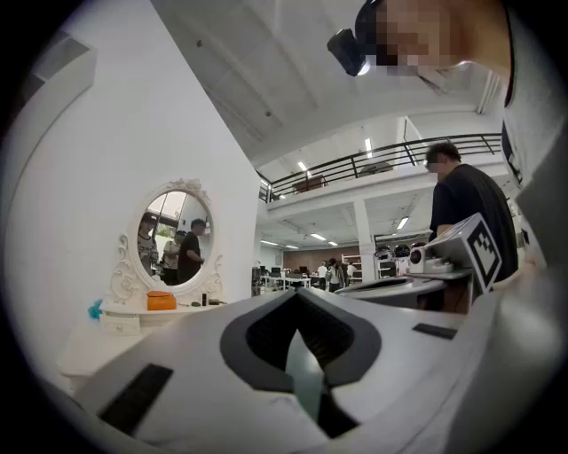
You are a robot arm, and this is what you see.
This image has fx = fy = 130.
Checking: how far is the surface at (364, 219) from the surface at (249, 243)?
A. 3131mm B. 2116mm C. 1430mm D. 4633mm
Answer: B
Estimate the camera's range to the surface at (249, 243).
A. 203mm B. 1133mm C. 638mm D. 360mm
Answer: B
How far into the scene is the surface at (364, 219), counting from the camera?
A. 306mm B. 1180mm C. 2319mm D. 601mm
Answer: C
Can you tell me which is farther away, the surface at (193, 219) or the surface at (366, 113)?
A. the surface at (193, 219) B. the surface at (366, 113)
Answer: B
